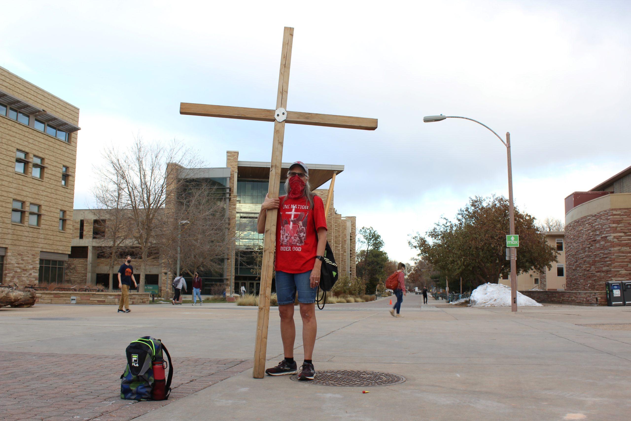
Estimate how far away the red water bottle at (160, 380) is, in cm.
359.6
